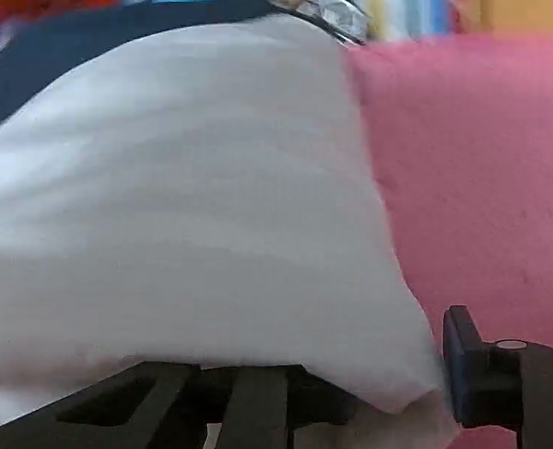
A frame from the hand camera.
Estimate the real-world distance between the point at x=401, y=82 and the point at x=548, y=17. 15 centimeters.
How far is the point at x=512, y=266 to the point at x=358, y=11? 37 centimeters.
What is the depth value of the point at x=512, y=266? 21 centimeters.
Which is at a greater distance from the camera, the point at x=520, y=158 or the point at x=401, y=82? The point at x=401, y=82.
Along the viewing direction, how far away is the point at x=551, y=4? 40 centimeters.
Depth order question: does the point at x=548, y=17 come after the point at x=453, y=214 going away from the camera? Answer yes or no. Yes.
distance the point at x=453, y=214 and the point at x=520, y=158 6 centimeters.
Could you estimate how far the point at x=358, y=11 is from the camera? 50 centimeters.
